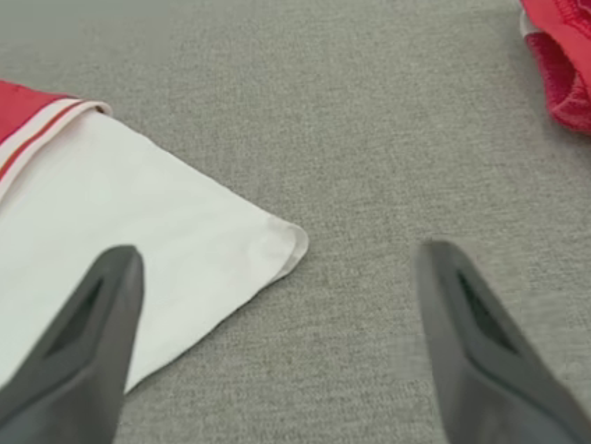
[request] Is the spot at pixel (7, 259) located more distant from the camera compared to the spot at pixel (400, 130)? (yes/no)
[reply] No
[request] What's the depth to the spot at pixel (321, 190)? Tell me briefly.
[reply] Maybe 24.7 cm.
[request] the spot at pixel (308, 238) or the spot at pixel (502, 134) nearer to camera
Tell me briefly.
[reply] The spot at pixel (308, 238) is the nearer one.
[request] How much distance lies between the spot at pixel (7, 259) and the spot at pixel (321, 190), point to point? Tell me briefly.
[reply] Straight line: 11.1 cm.
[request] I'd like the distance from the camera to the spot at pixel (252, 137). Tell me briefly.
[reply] 27.7 cm from the camera.
